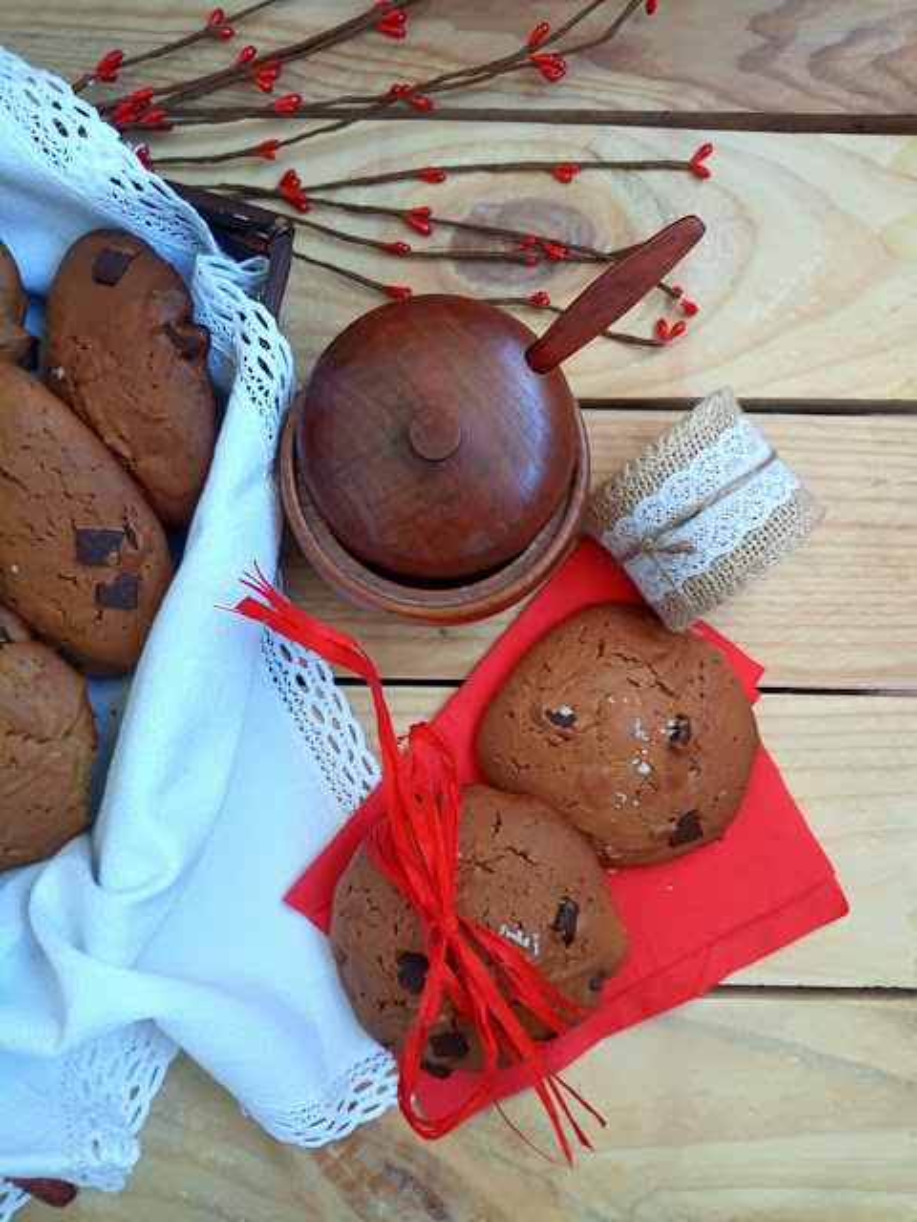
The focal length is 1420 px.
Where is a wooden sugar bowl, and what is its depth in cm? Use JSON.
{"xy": [449, 445], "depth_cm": 40.3}
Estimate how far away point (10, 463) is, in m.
0.416
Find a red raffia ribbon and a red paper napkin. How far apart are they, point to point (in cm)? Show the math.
Red raffia ribbon: at (430, 898), depth ≈ 44.1 cm
Red paper napkin: at (654, 902), depth ≈ 49.2 cm
Gap in the image plane ≈ 7.7 cm
Depth gap = 49.2 − 44.1 = 5.1 cm
Distance = √(gap in the image plane² + depth gap²) = √(7.7² + 5.1²) = 9.2 cm
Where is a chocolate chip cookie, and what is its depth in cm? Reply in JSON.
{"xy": [495, 896], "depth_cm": 45.4}
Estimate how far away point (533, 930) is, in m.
0.452
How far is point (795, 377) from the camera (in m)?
0.505
